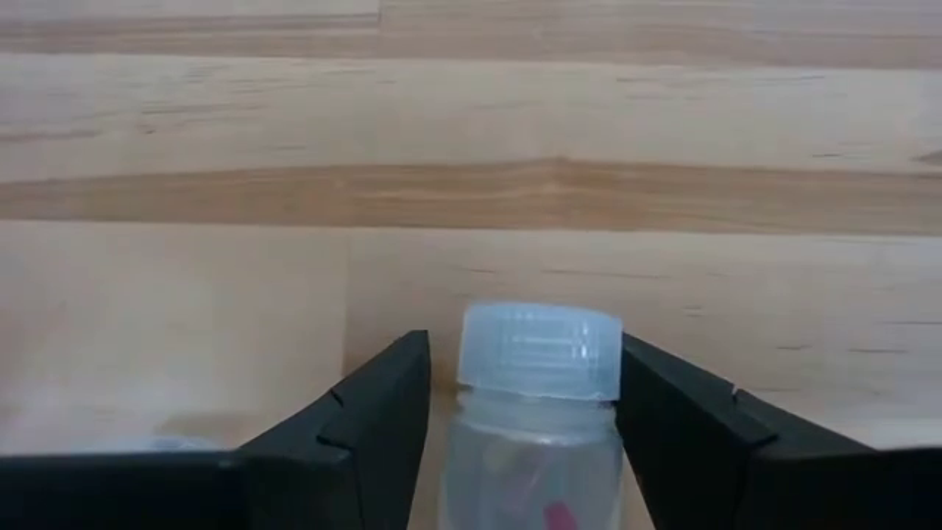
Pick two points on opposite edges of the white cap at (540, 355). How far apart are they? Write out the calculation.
True size ~ 1.8 cm
Edges: (537, 396), (544, 305)
Size in pixels = sqrt((544 - 537)**2 + (396 - 305)**2) = 91 px
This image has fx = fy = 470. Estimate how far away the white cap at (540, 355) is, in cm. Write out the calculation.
Depth = focal length * true size / size in pixels = 470 * 1.8 / 91 = 9.3 cm
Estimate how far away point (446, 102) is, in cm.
12.6
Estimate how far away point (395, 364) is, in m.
0.09
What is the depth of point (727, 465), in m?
0.06
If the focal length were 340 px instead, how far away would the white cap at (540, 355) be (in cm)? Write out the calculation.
Depth = focal length * true size / size in pixels = 340 * 1.8 / 91 = 6.7 cm
